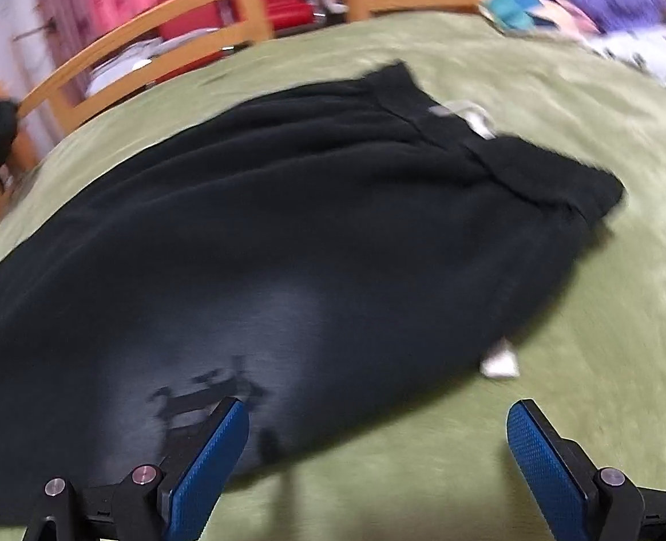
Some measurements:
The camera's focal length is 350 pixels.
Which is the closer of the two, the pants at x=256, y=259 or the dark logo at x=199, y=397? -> the dark logo
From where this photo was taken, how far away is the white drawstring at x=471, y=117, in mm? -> approximately 263 mm
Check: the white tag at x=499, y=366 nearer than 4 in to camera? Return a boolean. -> false
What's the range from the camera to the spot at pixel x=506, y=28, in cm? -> approximately 63.0 cm
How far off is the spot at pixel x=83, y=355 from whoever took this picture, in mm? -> approximately 198 mm
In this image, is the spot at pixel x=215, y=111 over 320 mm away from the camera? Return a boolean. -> true
